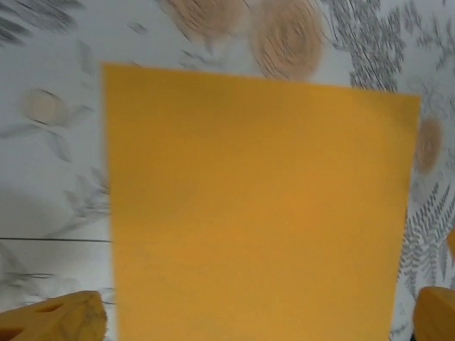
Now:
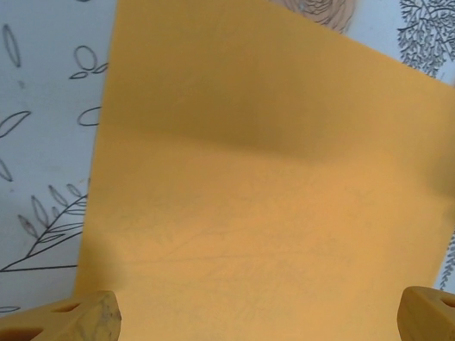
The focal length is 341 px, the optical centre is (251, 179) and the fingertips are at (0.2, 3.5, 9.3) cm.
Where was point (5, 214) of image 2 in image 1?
[56, 189]
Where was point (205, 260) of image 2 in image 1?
[204, 247]
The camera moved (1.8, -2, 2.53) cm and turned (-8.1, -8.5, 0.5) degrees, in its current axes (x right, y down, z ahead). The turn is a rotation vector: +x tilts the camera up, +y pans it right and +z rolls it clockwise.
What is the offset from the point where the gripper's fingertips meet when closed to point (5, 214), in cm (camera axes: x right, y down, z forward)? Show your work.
Same point in image 1: (56, 189)
Lens distortion: small
Corrected for the turn = (56, 189) rotated by (8.1, 8.5, -0.5) degrees = (117, 143)
Parallax in x = 117 - 5 = 112 px
Pixels from centre = 117 - 251 = -134 px
Depth = (focal length * move right - pixels from centre * move ahead) / parallax = (341 * 1.8 - (-134) * 2.53) / 112 = (613.8 - (-339.02)) / 112 = 952.82 / 112 = 8.5 cm
Right of the camera = (x - centre x) * depth / focal length = (5 - 251) * 8.5 / 341 = -6.1 cm
Down from the camera = (y - centre y) * depth / focal length = (214 - 179) * 8.5 / 341 = 0.9 cm
Offset = (right, down, depth) - fingertips = (-6.1, 0.9, 8.5) - (0.2, 3.5, 9.3) = (-6.3, -2.6, -0.8) cm
Between the fingers? no
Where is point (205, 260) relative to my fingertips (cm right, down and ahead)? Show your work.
Same point in image 1: (204, 247)
Lens distortion: small
Corrected for the turn = (204, 247) rotated by (8.1, 8.5, -0.5) degrees = (256, 198)
Parallax in y = 198 - 260 = -62 px
Pixels from centre = 198 - 179 = 19 px
Depth = (focal length * move down - pixels from centre * move ahead) / parallax = (341 * (-2) - 19 * 2.53) / (-62) = (-682 - 48.07) / (-62) = -730.07 / (-62) = 11.8 cm
Right of the camera = (x - centre x) * depth / focal length = (205 - 251) * 11.8 / 341 = -1.6 cm
Down from the camera = (y - centre y) * depth / focal length = (260 - 179) * 11.8 / 341 = 2.8 cm
Offset = (right, down, depth) - fingertips = (-1.6, 2.8, 11.8) - (0.2, 3.5, 9.3) = (-1.8, -0.7, 2.5) cm
Between the fingers? no
